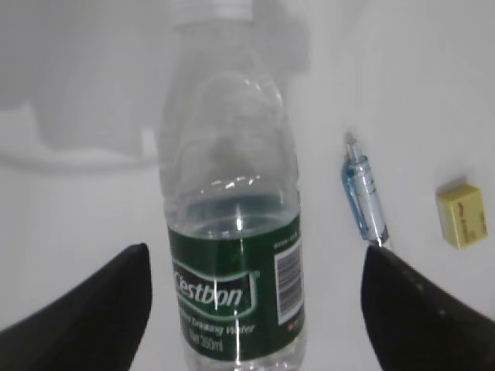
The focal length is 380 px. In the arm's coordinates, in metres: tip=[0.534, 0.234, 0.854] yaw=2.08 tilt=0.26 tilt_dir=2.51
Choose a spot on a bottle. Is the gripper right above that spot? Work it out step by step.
Bottle: at (229, 161)
Where the gripper would land: (239, 239)
Gap right in the picture ≈ 0.006 m (measured parallel to the ground, though from here the point appears left of the landing spot)
Gap up in the picture ≈ 0.016 m
Picture right, in the arm's axes = (cos(yaw), sin(yaw)) = (cos(2.08), sin(2.08)) = (-0.487, 0.873)
Picture up, in the arm's axes = (-sin(yaw), cos(yaw)) = (-0.873, -0.487)
Move = gap right * picture right + gap up * picture up = 0.006 * (-0.487, 0.873) + 0.016 * (-0.873, -0.487) = (-0.017, -0.003) m
Target = tip + move = (0.534, 0.234) + (-0.017, -0.003) = (0.517, 0.231) m
Distance to move = sqrt((-0.017)^2 + (-0.003)^2) = 0.017 m
Lined up (within 0.02 m)? 0.017 < 0.02, so yes
